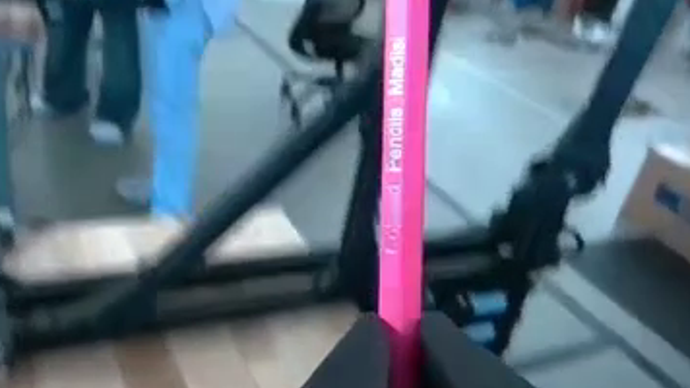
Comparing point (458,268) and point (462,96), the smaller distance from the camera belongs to point (458,268).
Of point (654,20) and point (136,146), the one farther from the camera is point (136,146).
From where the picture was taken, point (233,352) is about 1.7 feet away.
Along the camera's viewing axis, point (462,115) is 13.1 feet out.
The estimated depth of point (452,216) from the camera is 8.9 feet.
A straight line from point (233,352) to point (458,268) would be 0.9 feet long.
